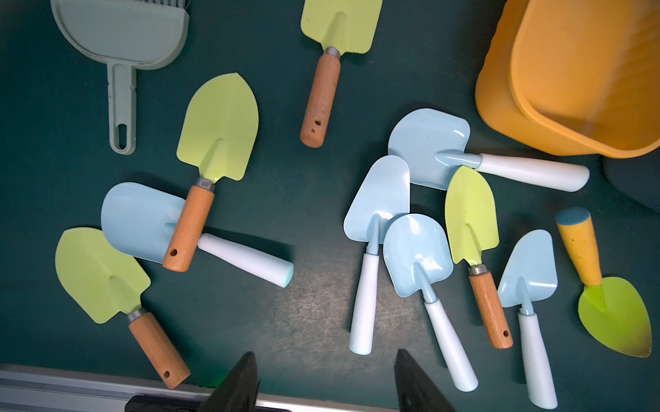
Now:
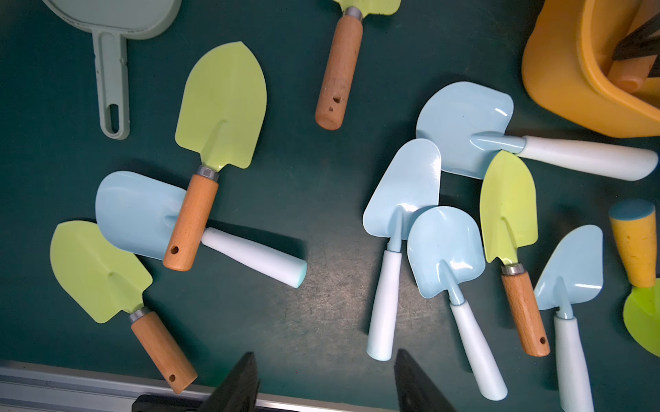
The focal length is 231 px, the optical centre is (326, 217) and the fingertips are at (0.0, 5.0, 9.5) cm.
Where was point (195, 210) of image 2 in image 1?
[193, 217]
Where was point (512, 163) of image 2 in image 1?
[472, 177]
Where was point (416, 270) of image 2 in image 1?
[392, 271]
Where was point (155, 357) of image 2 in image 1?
[151, 354]
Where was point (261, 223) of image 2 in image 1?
[252, 229]
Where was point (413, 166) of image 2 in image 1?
[385, 179]
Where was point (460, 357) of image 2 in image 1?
[436, 353]
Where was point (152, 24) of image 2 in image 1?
[160, 58]
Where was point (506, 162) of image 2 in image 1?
[467, 175]
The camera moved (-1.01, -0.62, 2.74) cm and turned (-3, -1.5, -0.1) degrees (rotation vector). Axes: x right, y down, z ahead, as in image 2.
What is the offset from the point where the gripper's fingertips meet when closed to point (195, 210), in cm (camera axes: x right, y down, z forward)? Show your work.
Same point in image 1: (193, 217)
Lens distortion: small
With the camera's turn undone = (193, 217) rotated by (3, 1.5, 0.1) degrees = (201, 205)
Parallax in x = 201 - 195 = 6 px, too small to triangulate
Depth by eye: about 20.2 cm
Right of the camera = (x - centre x) * depth / focal length = (195 - 326) * 20.2 / 231 = -11.5 cm
Down from the camera = (y - centre y) * depth / focal length = (210 - 217) * 20.2 / 231 = -0.6 cm
Offset = (right, down, depth) - fingertips = (-11.5, -0.6, 20.2) - (0.0, 5.0, 9.5) = (-11.5, -5.6, 10.7) cm
Between the fingers? no
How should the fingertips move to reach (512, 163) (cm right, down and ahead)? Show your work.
Same point in image 1: (472, 177)
Lens distortion: small
With the camera's turn undone = (472, 177) rotated by (3, 1.5, 0.1) degrees = (482, 164)
Parallax in x = 482 - 512 = -30 px
Pixels from centre = 482 - 326 = 156 px
Depth = (focal length * move right - pixels from centre * move ahead) / parallax = (231 * (-1.01) - 156 * 2.74) / (-30) = (-233.31 - 427.44) / (-30) = -660.75 / (-30) = 22.0 cm
Right of the camera: about 17.8 cm
Down from the camera: about -4.8 cm
Offset = (right, down, depth) - fingertips = (17.8, -4.8, 22.0) - (0.0, 5.0, 9.5) = (17.8, -9.8, 12.5) cm
Between the fingers? no
